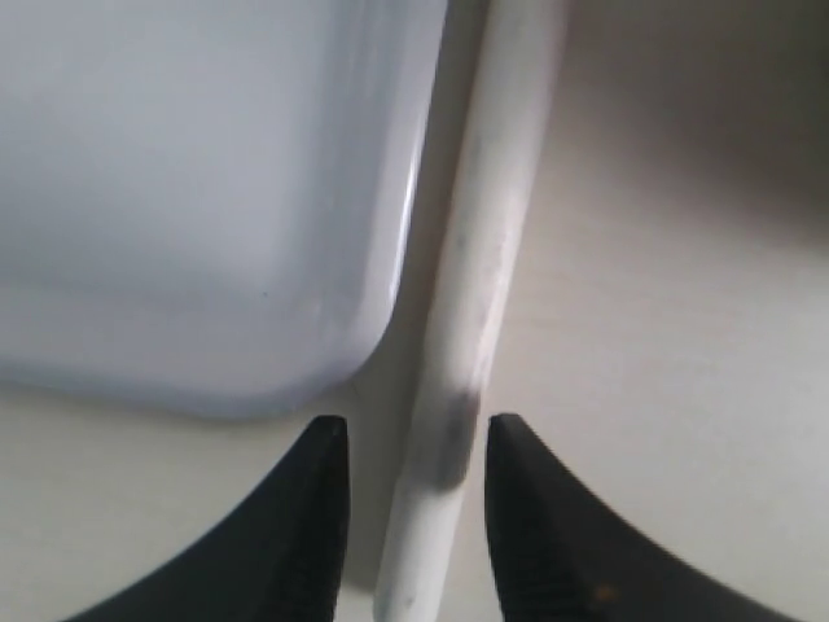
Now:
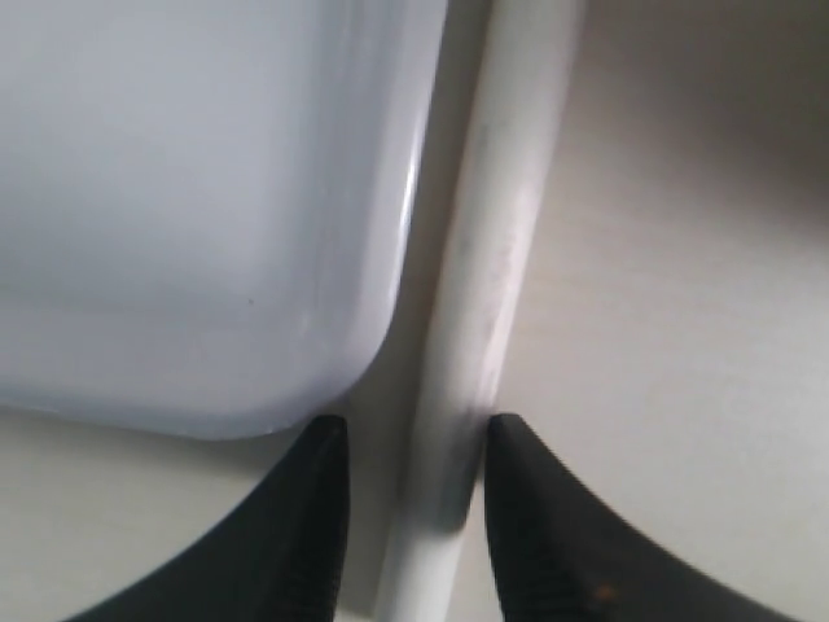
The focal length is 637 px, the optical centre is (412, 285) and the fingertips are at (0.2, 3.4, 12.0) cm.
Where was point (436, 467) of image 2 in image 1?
[434, 445]
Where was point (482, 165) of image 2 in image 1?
[476, 171]
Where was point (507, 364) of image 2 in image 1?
[498, 354]
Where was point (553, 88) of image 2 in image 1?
[539, 103]
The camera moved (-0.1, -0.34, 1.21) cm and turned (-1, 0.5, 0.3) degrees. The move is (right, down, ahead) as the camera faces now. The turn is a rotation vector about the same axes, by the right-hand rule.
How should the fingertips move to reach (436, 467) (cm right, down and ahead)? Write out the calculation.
Same point in image 1: (434, 445)
Lens distortion: small
Corrected for the turn = (434, 445) rotated by (1, -0.5, -0.3) degrees = (429, 433)
Disparity in y = 433 - 467 = -34 px
Pixels from centre = 433 - 285 = 148 px
Depth = (focal length × move down - pixels from centre × move ahead) / disparity = (637 × (-0.34) - 148 × 1.21) / (-34) = (-216.58 - 179.08) / (-34) = -395.66 / (-34) = 11.6 cm
Right of the camera = (x - centre x) × depth / focal length = (436 - 412) × 11.6 / 637 = 0.4 cm
Down from the camera = (y - centre y) × depth / focal length = (467 - 285) × 11.6 / 637 = 3.3 cm
From the fingertips = (right, down, depth) - fingertips = (0.4, 3.3, 11.6) - (0.2, 3.4, 12.0) = (0.2, -0.1, -0.4) cm
Is that point where the fingertips would close? yes
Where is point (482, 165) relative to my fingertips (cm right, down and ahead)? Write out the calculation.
Same point in image 1: (476, 171)
Lens distortion: small
Corrected for the turn = (476, 171) rotated by (1, -0.5, -0.3) degrees = (470, 159)
Disparity in x = 470 - 482 = -12 px
Pixels from centre = 470 - 412 = 58 px
Depth = (focal length × move right - pixels from centre × move ahead) / disparity = (637 × (-0.1) - 58 × 1.21) / (-12) = (-63.7 - 70.18) / (-12) = -133.88 / (-12) = 11.2 cm
Right of the camera = (x - centre x) × depth / focal length = (482 - 412) × 11.2 / 637 = 1.2 cm
Down from the camera = (y - centre y) × depth / focal length = (165 - 285) × 11.2 / 637 = -2.1 cm
From the fingertips = (right, down, depth) - fingertips = (1.2, -2.1, 11.2) - (0.2, 3.4, 12.0) = (1.0, -5.5, -0.8) cm
Is that point where the fingertips would close? no
